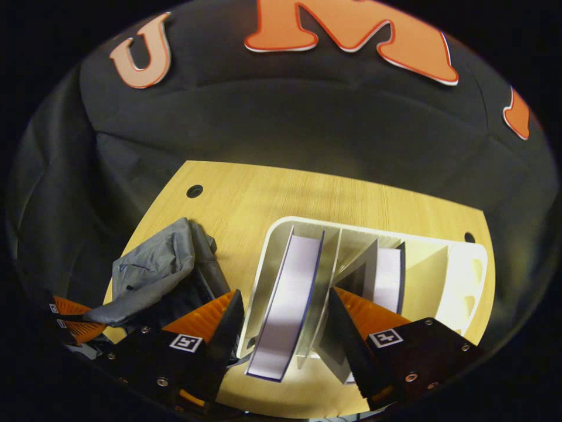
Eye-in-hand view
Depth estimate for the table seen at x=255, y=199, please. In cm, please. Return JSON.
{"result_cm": 49.7}
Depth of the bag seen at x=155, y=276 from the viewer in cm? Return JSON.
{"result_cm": 29.6}
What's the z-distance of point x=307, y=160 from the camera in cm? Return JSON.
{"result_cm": 49.8}
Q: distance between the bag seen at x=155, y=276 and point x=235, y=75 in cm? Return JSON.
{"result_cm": 48.8}
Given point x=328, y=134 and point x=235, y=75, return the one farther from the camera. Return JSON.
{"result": "point x=328, y=134"}
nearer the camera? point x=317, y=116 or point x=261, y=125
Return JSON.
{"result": "point x=317, y=116"}
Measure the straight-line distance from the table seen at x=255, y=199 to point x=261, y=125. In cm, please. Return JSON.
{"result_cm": 21.9}
